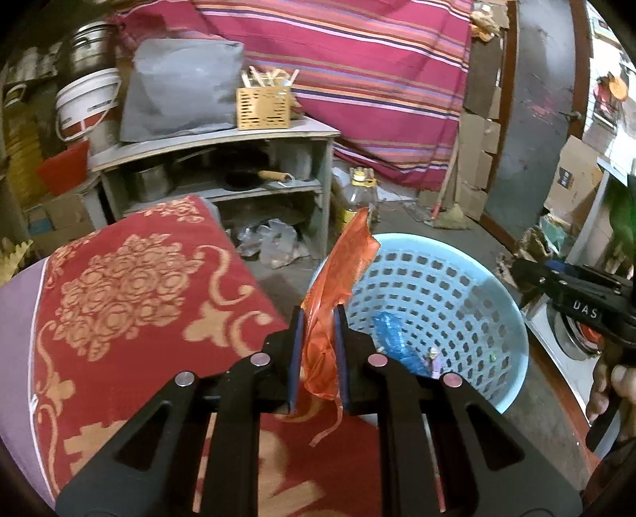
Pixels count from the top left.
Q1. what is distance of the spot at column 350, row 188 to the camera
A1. About 105.6 centimeters.

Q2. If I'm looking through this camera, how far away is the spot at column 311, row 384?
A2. The camera is 10.9 centimeters from the spot at column 311, row 384.

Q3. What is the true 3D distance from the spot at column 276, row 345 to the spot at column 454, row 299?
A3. About 30.8 centimeters apart.

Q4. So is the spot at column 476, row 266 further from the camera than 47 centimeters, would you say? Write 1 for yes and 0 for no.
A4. 0

